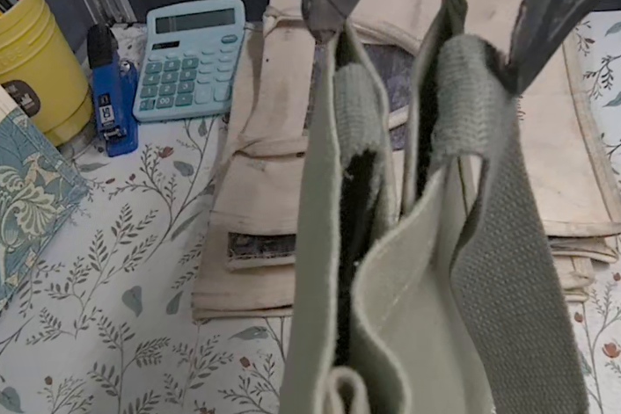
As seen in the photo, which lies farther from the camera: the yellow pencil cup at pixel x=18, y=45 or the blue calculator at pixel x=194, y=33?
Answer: Between the yellow pencil cup at pixel x=18, y=45 and the blue calculator at pixel x=194, y=33, the greater distance from the camera belongs to the blue calculator.
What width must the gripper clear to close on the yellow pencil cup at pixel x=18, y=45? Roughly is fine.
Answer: Edge to edge, the yellow pencil cup at pixel x=18, y=45 spans 7 centimetres.
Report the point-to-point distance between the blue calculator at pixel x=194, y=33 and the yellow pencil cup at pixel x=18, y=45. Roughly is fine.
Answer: The vector from the blue calculator at pixel x=194, y=33 to the yellow pencil cup at pixel x=18, y=45 has a length of 20 centimetres.
